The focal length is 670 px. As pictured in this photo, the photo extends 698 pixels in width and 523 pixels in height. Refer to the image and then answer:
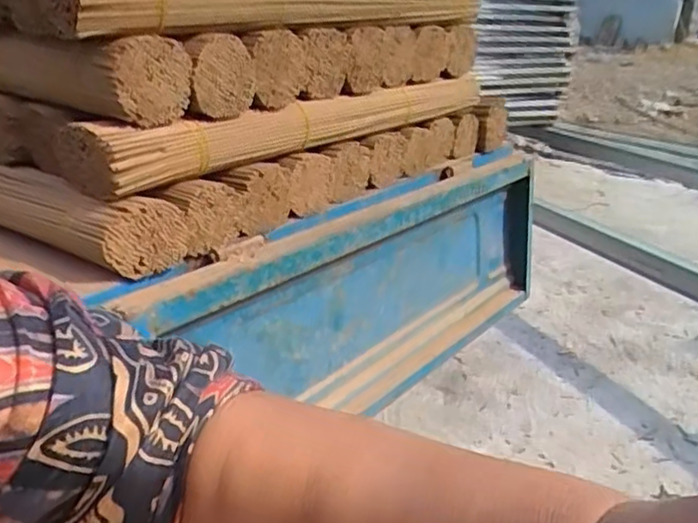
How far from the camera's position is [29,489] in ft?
0.687

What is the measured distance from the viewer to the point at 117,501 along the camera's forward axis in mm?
223

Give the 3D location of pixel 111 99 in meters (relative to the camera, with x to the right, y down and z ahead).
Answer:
(-0.200, -0.137, 0.572)

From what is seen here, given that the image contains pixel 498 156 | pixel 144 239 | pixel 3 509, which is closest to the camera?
pixel 3 509

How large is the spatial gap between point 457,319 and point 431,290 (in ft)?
0.311

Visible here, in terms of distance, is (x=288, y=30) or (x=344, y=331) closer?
(x=288, y=30)

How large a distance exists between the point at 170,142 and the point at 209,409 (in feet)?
1.342

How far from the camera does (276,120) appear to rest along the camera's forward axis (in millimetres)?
699

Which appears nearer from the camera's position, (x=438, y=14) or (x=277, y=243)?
(x=277, y=243)

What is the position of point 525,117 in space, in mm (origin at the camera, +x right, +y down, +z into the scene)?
(701, -576, 2624)

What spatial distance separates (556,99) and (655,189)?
1.792ft

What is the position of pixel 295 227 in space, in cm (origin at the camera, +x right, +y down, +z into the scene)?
(-5.8, -3.8, 74.0)

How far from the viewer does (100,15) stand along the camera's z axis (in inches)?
21.29

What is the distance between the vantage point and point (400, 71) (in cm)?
88.4

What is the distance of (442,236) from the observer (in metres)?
0.972

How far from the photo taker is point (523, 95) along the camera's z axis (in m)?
2.510

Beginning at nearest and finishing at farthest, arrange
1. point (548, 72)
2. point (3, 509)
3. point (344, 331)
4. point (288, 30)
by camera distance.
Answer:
point (3, 509)
point (288, 30)
point (344, 331)
point (548, 72)

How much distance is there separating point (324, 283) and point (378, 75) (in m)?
0.258

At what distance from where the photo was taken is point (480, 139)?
1.056 m

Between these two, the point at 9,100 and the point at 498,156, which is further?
the point at 498,156

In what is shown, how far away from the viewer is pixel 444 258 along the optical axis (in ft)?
3.296

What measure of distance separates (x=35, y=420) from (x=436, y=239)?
31.08 inches

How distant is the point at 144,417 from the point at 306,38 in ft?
1.864
